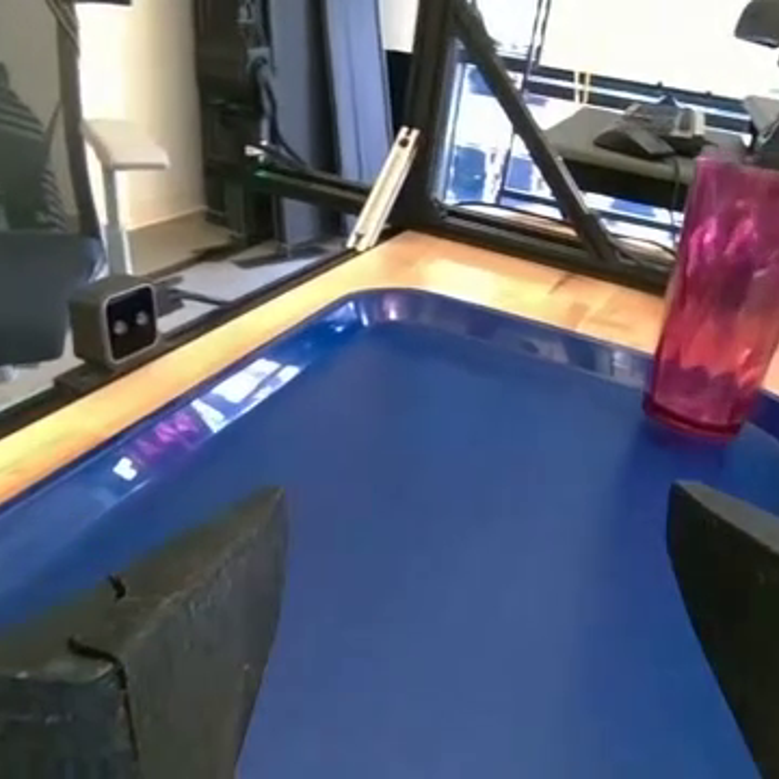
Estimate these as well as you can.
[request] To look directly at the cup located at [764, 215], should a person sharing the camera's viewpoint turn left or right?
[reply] Right
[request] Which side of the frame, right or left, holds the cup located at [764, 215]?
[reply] Right
